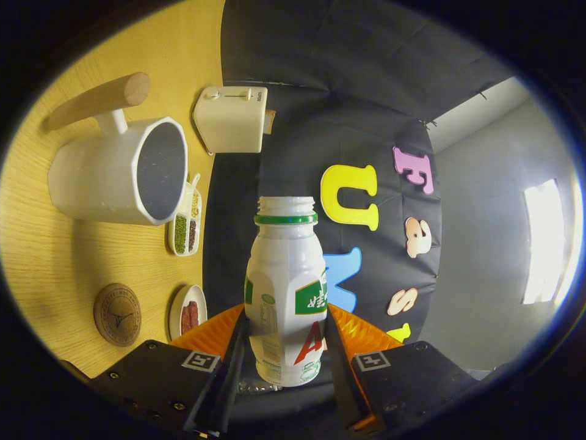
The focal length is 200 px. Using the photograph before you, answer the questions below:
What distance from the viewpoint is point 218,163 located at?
694 millimetres

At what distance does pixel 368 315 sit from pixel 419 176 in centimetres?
82.2

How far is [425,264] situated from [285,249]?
3.355 feet

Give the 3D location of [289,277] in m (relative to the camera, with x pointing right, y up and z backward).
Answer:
(-0.002, -0.033, -0.099)

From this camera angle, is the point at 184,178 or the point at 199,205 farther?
the point at 199,205

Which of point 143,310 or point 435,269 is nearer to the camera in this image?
point 143,310

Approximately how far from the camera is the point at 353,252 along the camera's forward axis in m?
0.761

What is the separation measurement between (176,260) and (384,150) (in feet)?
3.144

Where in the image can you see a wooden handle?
(125, 91)

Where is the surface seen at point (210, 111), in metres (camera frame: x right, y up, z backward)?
(-0.169, 0.262, -0.335)

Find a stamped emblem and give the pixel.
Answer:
(117,314)

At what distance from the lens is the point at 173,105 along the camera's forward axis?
0.849ft

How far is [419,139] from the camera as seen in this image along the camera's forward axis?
2.939 feet

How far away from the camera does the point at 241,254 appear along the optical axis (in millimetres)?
679

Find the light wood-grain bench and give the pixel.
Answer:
[77, 256]

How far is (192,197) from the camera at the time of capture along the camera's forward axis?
39.1 centimetres

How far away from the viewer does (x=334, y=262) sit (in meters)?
0.743

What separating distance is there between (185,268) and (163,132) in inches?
14.41

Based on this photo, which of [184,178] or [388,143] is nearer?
[184,178]

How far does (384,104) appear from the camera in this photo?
81.1 cm
